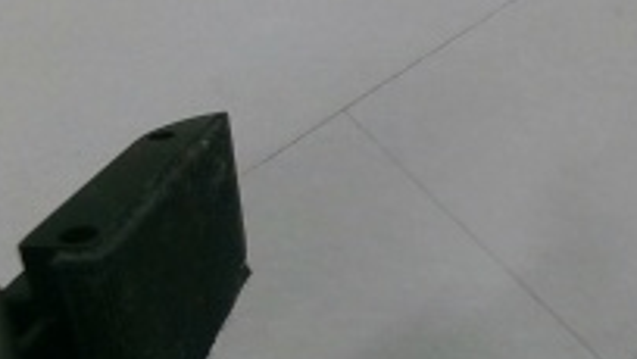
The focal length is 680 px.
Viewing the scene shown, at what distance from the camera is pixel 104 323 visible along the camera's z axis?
0.075 meters

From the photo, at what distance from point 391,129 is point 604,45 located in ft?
0.210

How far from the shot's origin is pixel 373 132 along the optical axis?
170mm

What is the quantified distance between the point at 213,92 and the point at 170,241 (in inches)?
4.07

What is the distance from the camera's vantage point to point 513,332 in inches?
5.34

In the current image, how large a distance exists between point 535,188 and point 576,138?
19 mm

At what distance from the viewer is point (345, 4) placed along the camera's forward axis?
0.197m

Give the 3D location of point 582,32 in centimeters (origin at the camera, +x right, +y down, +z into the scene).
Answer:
(7.3, -4.1, 18.0)

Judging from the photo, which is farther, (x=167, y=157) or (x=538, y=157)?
(x=538, y=157)

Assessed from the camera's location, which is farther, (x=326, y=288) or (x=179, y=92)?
(x=179, y=92)

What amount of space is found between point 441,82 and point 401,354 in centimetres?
7.4

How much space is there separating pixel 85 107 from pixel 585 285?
0.433 feet

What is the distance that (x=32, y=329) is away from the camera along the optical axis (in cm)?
7.6

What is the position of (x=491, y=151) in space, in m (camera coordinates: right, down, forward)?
(0.042, -0.007, 0.162)

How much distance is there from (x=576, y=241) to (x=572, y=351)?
0.086 feet

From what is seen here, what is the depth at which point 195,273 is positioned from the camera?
0.304 ft

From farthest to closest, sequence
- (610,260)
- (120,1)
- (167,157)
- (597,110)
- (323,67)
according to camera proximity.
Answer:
(120,1), (323,67), (597,110), (610,260), (167,157)

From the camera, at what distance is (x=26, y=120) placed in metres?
0.188

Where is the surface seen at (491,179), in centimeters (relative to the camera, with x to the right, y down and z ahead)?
(4.1, 0.0, 15.7)

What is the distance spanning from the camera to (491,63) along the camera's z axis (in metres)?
0.178

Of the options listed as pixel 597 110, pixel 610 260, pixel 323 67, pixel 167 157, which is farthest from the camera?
pixel 323 67

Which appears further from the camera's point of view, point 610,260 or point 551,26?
point 551,26

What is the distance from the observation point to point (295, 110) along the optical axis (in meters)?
0.178
